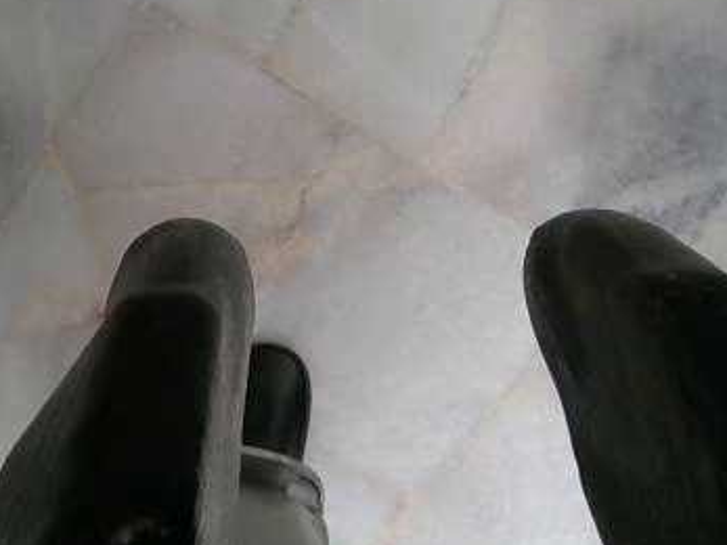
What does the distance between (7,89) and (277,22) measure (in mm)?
218

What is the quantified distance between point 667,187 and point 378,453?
12.08 inches

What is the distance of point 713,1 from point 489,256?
0.27 m

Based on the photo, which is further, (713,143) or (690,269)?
(713,143)

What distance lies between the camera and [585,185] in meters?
0.68

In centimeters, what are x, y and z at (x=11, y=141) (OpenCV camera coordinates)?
(-27.5, -10.2, 62.7)

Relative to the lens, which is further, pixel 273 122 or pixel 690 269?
pixel 273 122

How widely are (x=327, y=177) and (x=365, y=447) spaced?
0.692 feet

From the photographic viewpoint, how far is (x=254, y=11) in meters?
0.65

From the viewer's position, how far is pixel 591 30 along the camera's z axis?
680mm

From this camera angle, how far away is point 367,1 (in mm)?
658

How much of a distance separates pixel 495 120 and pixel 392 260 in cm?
13.6

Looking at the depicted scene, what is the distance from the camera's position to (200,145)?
64.5cm

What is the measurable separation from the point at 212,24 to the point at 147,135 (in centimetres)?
10.1

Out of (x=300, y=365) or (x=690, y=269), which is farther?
(x=300, y=365)

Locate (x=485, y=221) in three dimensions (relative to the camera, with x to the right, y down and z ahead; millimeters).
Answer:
(92, -41, 672)

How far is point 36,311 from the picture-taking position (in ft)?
2.08

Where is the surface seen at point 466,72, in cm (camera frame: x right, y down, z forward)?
(7.8, -15.7, 66.8)

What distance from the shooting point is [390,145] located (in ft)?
2.17

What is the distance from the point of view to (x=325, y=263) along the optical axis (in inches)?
25.93

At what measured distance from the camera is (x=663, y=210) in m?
0.69
